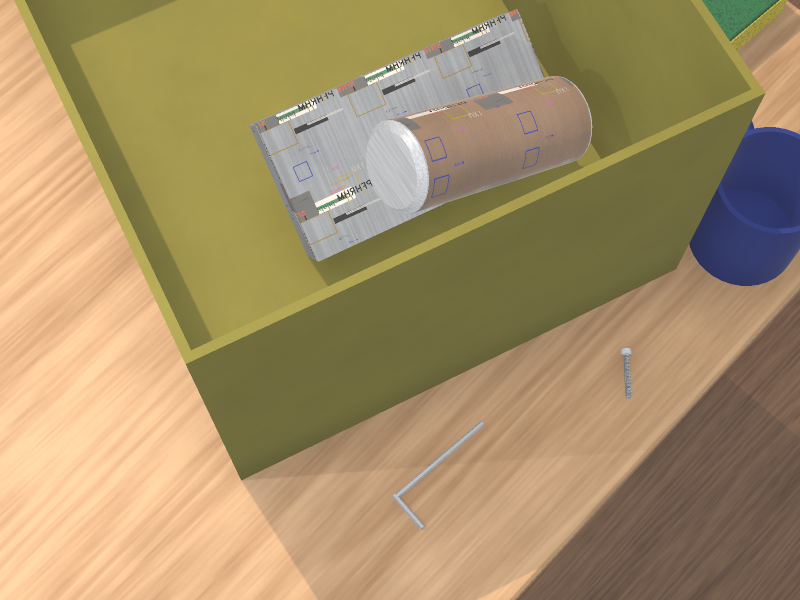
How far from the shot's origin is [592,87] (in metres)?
0.82

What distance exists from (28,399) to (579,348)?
0.34 metres

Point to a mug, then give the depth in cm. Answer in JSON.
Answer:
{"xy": [762, 201], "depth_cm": 85.2}

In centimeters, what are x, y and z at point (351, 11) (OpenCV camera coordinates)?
(-3.3, -19.5, 90.4)

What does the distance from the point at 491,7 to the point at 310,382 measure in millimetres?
340

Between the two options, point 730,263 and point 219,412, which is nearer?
point 219,412

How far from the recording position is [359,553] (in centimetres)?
77.6

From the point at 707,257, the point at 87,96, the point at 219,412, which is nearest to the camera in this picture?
the point at 219,412

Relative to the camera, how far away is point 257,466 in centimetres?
78.2

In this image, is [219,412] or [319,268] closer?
[219,412]

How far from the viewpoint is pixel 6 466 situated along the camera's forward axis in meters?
0.79

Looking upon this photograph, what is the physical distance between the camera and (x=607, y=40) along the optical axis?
0.77 m

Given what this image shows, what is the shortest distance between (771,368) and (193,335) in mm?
1131

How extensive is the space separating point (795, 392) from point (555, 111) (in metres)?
1.10

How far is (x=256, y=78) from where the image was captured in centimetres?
88.5

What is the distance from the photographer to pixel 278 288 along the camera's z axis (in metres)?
0.83

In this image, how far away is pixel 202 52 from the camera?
2.928ft

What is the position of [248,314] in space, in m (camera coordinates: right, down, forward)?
(-0.094, 0.009, 0.826)

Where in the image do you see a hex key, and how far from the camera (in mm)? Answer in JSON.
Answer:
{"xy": [428, 470], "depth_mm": 791}
